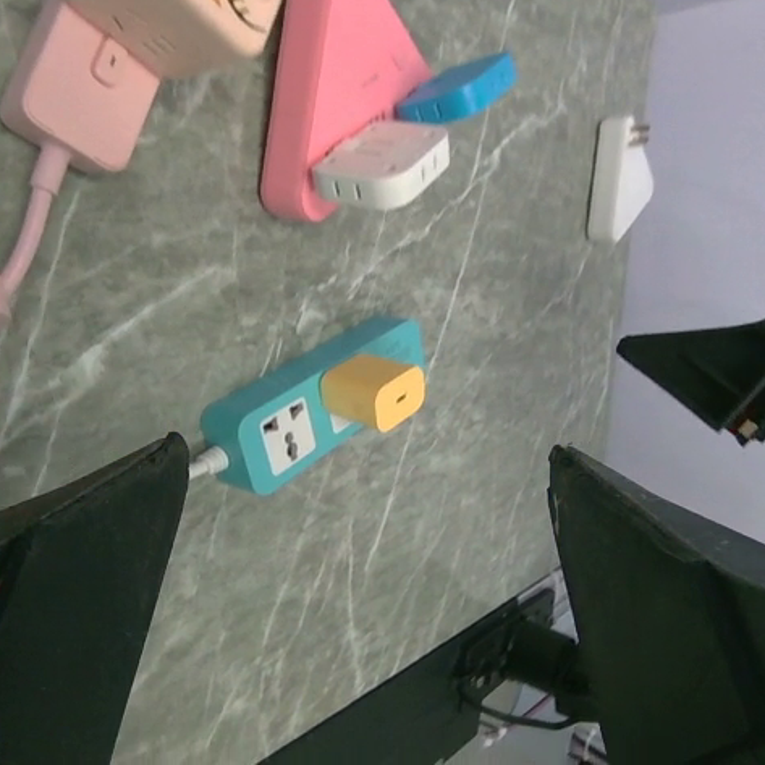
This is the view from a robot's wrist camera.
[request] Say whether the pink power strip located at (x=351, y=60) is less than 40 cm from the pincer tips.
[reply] Yes
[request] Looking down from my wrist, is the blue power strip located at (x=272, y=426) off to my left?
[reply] Yes
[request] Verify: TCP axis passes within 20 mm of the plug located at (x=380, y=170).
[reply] No
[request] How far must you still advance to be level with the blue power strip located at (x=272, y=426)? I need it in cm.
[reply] About 11.4 cm
